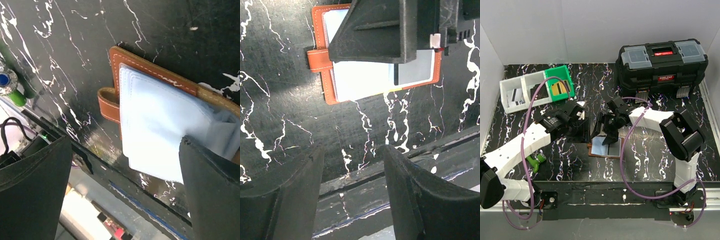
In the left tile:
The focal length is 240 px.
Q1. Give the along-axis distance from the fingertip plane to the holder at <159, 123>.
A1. 0.6 cm

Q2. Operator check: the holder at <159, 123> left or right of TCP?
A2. right

